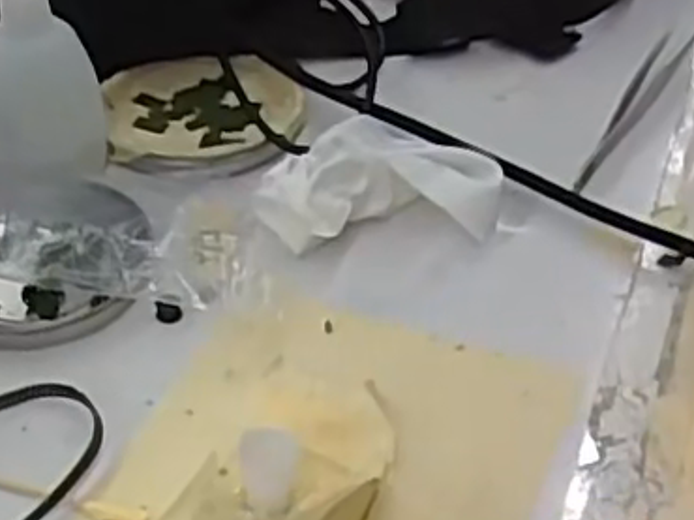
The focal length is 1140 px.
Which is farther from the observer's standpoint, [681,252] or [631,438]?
[681,252]

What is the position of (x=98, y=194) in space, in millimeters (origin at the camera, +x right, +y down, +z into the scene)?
(-88, -23, 400)

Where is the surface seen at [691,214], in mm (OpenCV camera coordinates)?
(117, -15, 407)

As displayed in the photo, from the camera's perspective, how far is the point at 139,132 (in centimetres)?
44.4

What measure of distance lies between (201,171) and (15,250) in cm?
8.0

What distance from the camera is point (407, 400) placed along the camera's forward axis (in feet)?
1.117

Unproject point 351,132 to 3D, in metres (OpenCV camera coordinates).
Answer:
(0.001, -0.046, 0.415)

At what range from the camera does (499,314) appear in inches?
14.59

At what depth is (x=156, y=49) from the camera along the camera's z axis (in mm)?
469

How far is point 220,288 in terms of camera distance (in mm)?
365

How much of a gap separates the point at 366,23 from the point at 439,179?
0.121 metres

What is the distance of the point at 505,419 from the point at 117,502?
0.378 feet

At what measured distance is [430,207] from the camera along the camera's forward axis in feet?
1.309

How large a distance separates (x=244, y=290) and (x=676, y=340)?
0.134 m

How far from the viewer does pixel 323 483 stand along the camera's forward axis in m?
0.275

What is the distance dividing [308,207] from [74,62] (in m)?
0.103

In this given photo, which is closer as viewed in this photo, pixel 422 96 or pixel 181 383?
pixel 181 383

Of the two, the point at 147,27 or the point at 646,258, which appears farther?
the point at 147,27

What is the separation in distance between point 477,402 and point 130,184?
0.149 metres

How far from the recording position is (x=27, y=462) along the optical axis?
317mm

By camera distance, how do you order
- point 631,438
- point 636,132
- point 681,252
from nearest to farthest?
point 631,438, point 681,252, point 636,132

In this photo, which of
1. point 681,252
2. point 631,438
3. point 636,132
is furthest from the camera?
point 636,132

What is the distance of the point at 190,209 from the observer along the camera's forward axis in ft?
1.269
